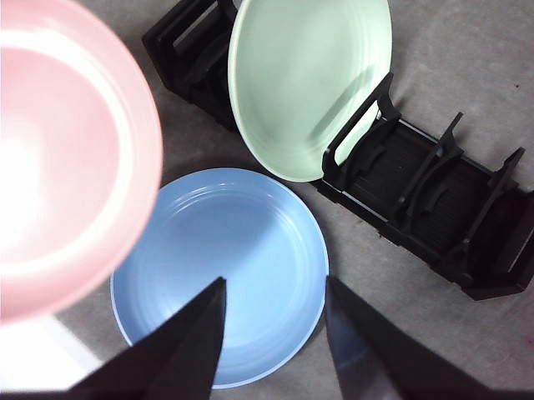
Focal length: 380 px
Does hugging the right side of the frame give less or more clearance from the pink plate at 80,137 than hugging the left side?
more
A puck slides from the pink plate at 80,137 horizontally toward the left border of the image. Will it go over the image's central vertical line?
no
